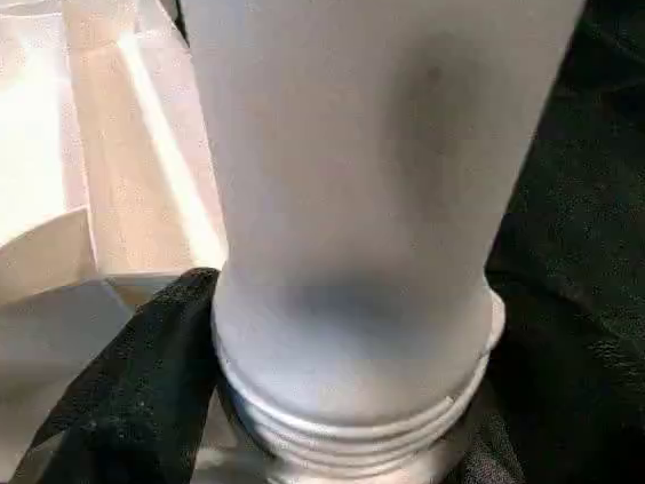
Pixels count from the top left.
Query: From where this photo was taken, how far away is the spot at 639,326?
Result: Approximately 152 mm.
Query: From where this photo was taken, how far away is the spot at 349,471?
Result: Approximately 73 mm.
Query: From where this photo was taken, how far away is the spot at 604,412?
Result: Approximately 60 mm.
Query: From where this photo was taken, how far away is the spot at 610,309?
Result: Approximately 158 mm.
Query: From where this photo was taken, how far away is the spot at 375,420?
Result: Approximately 68 mm.
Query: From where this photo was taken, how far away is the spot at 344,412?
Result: Approximately 68 mm.
